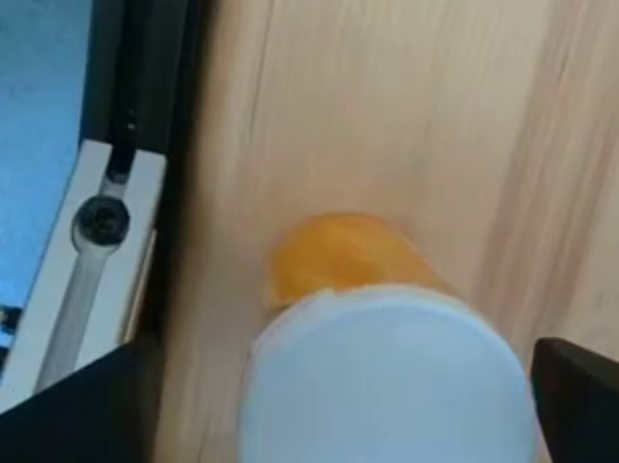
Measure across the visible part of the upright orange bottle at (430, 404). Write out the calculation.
Physical span ≈ 4.3 cm
Endpoints: (247, 366), (533, 426)
Span in the image = √((533 − 247)² + (426 − 366)²) = 292 px
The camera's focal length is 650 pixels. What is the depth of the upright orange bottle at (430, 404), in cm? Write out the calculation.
Depth = focal length × physical span / span in the image = 650 × 4.3 / 292 = 9.6 cm
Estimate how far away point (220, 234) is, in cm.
15.3
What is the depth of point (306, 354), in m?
0.091
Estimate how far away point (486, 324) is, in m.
0.091
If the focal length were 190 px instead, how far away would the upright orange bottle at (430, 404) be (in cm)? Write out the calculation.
Depth = focal length × physical span / span in the image = 190 × 4.3 / 292 = 2.8 cm
